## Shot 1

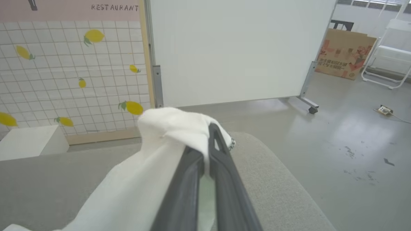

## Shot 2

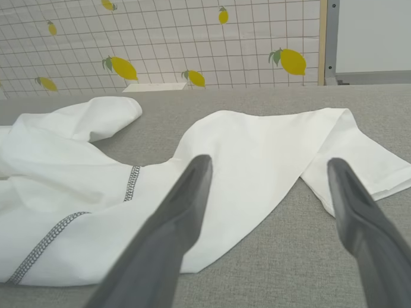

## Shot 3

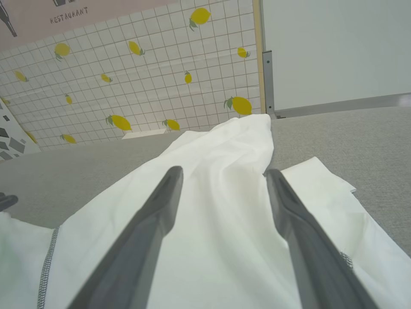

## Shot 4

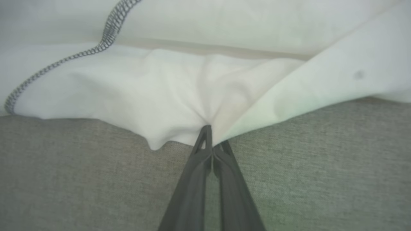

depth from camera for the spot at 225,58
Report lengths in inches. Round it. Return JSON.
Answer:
{"answer_in": 4}
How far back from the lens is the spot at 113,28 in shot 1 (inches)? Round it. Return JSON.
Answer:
{"answer_in": 27}
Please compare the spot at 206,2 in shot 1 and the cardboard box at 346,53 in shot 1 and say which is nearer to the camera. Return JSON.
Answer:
{"answer": "spot at 206,2 in shot 1"}
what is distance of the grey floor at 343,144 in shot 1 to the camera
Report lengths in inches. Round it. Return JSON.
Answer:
{"answer_in": 44}
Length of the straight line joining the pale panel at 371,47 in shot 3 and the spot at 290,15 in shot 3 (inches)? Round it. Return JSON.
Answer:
{"answer_in": 15}
